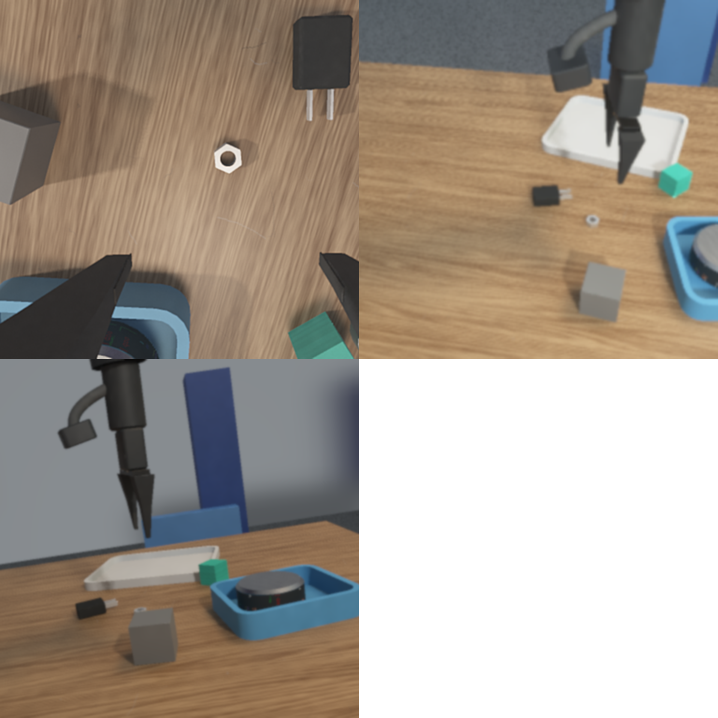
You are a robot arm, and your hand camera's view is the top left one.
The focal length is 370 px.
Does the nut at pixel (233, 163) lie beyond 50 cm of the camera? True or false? False.
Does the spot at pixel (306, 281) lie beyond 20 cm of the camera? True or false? True.
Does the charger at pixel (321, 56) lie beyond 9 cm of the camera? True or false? True.
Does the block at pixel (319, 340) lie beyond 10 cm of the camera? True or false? True.
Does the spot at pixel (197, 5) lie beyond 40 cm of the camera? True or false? False.
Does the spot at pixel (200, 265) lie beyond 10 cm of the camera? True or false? True.
